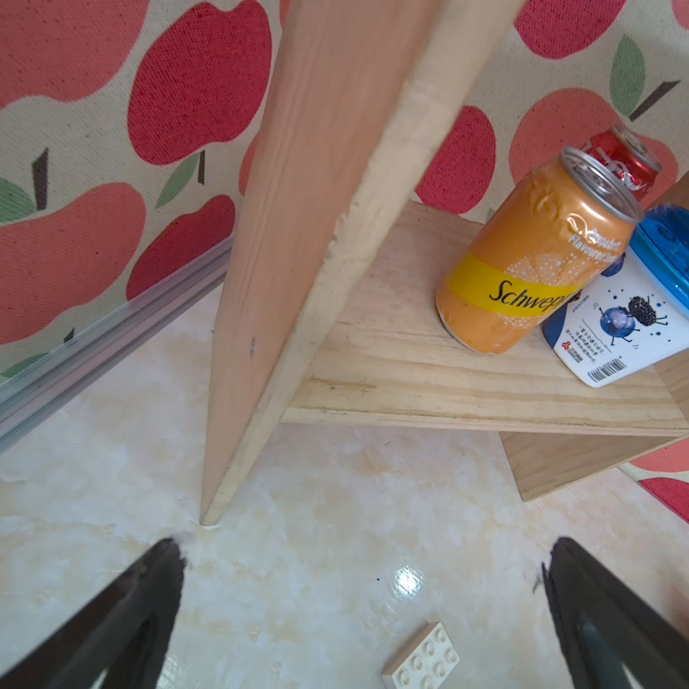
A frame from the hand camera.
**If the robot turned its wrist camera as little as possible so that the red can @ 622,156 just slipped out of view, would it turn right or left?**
Left.

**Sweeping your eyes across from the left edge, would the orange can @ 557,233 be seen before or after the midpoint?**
After.

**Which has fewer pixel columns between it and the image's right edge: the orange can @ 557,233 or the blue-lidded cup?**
The blue-lidded cup.

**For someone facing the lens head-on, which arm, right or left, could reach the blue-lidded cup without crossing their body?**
Left.

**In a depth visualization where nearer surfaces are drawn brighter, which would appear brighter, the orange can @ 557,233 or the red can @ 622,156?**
The orange can.

